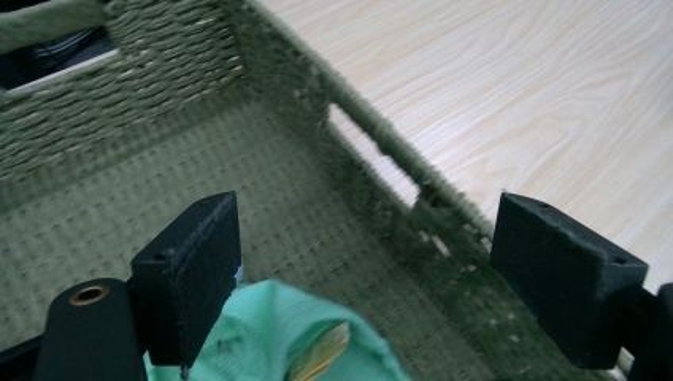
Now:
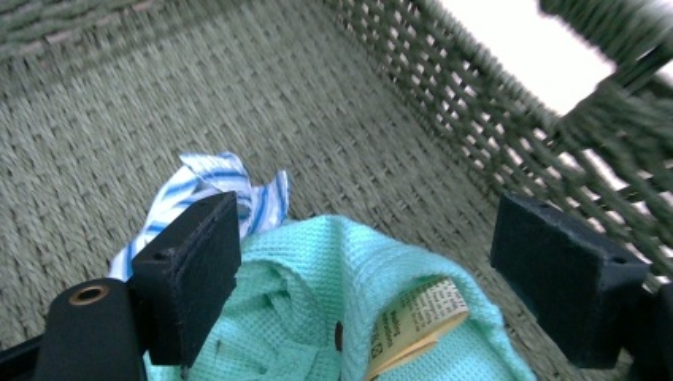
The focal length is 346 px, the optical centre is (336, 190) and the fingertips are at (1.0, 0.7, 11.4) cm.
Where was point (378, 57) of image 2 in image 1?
[316, 154]
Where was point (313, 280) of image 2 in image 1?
[257, 327]
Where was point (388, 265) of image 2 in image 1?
[300, 315]
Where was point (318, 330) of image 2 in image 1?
[263, 365]
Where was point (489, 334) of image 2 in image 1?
[383, 361]
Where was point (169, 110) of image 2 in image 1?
[158, 201]
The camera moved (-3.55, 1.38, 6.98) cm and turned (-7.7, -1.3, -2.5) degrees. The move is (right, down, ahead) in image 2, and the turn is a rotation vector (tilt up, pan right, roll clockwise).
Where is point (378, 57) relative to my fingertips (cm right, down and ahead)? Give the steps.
Same point in image 1: (316, 154)
Lens distortion: small
With the camera's turn undone = (316, 154) rotated by (7.7, 1.3, 2.5) degrees = (326, 105)
Parallax in x = 326 - 378 = -52 px
Pixels from centre = 326 - 336 = -10 px
Depth = (focal length * move right - pixels from centre * move ahead) / parallax = (346 * (-3.55) - (-10) * 6.98) / (-52) = (-1228.3 - (-69.8)) / (-52) = -1158.5 / (-52) = 22.3 cm
Right of the camera = (x - centre x) * depth / focal length = (378 - 336) * 22.3 / 346 = 2.7 cm
Down from the camera = (y - centre y) * depth / focal length = (57 - 190) * 22.3 / 346 = -8.6 cm
Offset = (right, down, depth) - fingertips = (2.7, -8.6, 22.3) - (1.0, 0.7, 11.4) = (1.7, -9.3, 10.9) cm
Between the fingers? no
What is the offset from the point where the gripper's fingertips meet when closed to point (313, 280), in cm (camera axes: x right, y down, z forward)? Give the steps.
Same point in image 1: (257, 327)
Lens distortion: small
With the camera's turn undone = (257, 327) rotated by (7.7, 1.3, 2.5) degrees = (264, 272)
Parallax in x = 264 - 313 = -49 px
Pixels from centre = 264 - 336 = -72 px
Depth = (focal length * move right - pixels from centre * move ahead) / parallax = (346 * (-3.55) - (-72) * 6.98) / (-49) = (-1228.3 - (-502.56)) / (-49) = -725.74 / (-49) = 14.8 cm
Right of the camera = (x - centre x) * depth / focal length = (313 - 336) * 14.8 / 346 = -1.0 cm
Down from the camera = (y - centre y) * depth / focal length = (280 - 190) * 14.8 / 346 = 3.8 cm
Offset = (right, down, depth) - fingertips = (-1.0, 3.8, 14.8) - (1.0, 0.7, 11.4) = (-2.0, 3.1, 3.4) cm
Between the fingers? no
